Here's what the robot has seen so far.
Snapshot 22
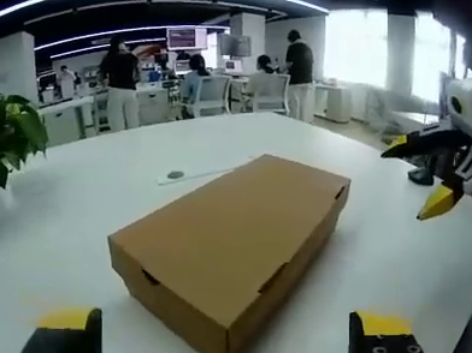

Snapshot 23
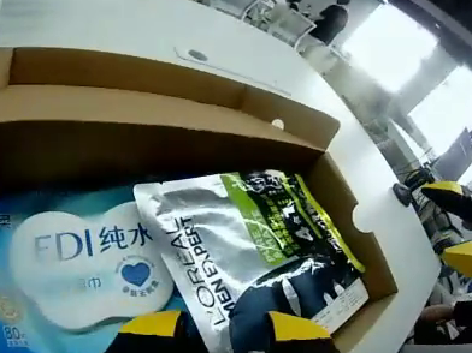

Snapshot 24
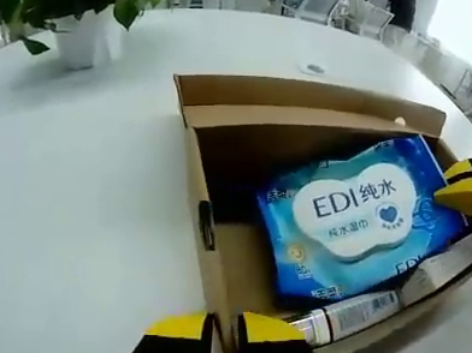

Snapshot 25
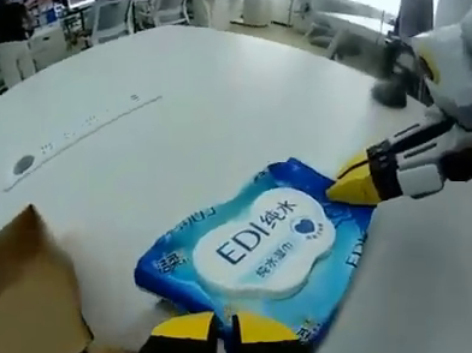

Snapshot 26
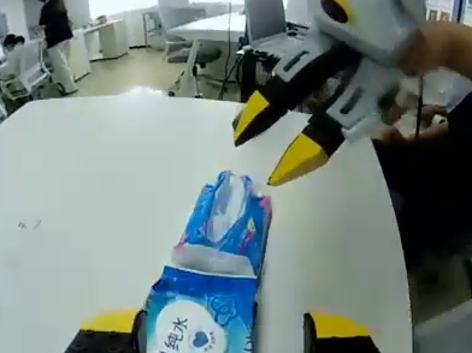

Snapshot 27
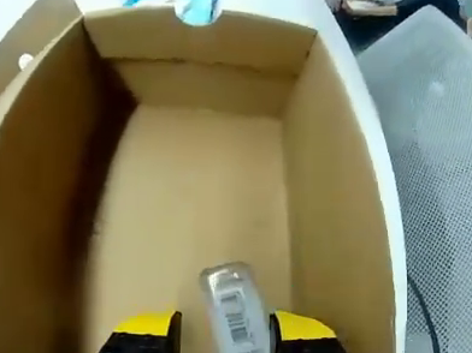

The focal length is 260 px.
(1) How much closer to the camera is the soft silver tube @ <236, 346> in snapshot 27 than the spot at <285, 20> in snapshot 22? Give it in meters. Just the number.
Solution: 5.11
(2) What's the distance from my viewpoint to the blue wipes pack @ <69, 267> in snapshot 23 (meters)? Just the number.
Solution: 0.11
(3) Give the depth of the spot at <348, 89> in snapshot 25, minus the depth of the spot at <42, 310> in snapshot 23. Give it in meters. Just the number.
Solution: 0.37
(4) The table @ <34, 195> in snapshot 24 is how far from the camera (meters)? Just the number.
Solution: 0.22
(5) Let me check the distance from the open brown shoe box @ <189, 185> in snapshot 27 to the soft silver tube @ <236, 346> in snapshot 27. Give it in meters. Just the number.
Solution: 0.11
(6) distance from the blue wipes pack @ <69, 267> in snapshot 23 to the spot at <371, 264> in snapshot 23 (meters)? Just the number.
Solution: 0.23
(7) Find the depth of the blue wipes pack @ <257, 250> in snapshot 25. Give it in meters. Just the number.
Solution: 0.16
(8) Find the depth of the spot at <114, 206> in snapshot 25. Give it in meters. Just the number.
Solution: 0.23
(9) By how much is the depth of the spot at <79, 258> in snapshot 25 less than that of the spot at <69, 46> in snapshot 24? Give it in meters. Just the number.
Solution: 0.18
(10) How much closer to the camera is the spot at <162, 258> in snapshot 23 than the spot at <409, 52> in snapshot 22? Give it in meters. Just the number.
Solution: 3.02
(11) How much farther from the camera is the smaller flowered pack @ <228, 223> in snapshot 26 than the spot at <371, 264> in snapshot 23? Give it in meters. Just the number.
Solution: 0.08
